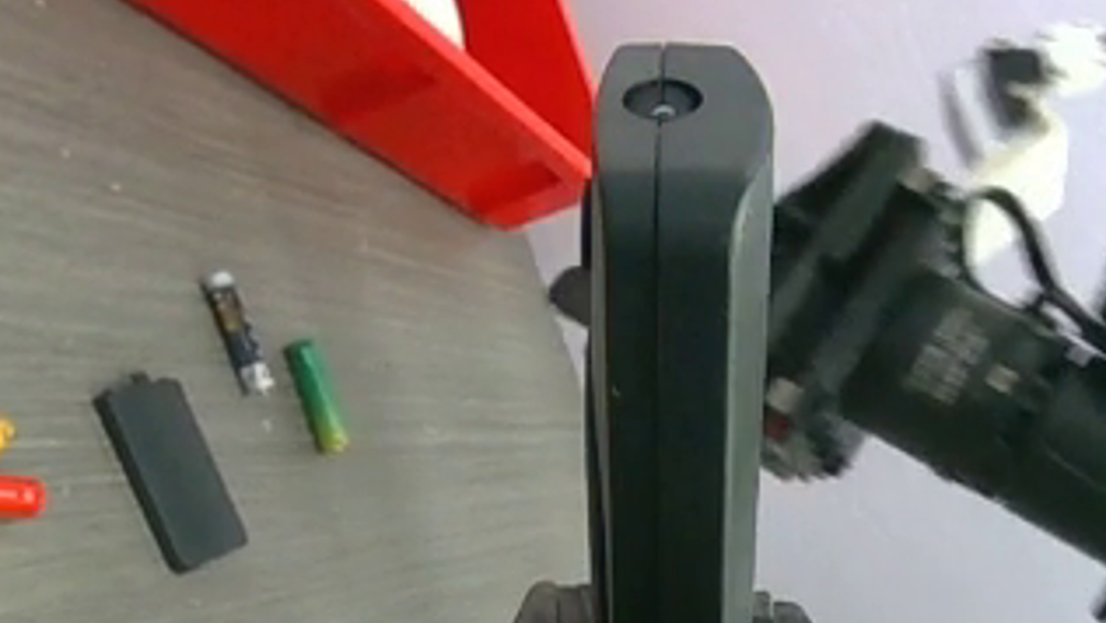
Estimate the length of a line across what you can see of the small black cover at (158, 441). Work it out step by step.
Physical size: about 5.7 cm
Edges: (130, 378), (211, 556)
Apparent size = sqrt((211 - 130)^2 + (556 - 378)^2) = 196 px
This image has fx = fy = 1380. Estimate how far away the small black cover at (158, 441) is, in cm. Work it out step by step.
Distance from the camera = focal length * physical size / apparent size = 1380 * 5.7 / 196 = 40.1 cm
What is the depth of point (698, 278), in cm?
9.1
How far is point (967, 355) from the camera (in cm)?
40.9
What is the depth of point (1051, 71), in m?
0.442
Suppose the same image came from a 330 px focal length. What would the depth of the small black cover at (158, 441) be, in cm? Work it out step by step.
Distance from the camera = focal length * physical size / apparent size = 330 * 5.7 / 196 = 9.6 cm
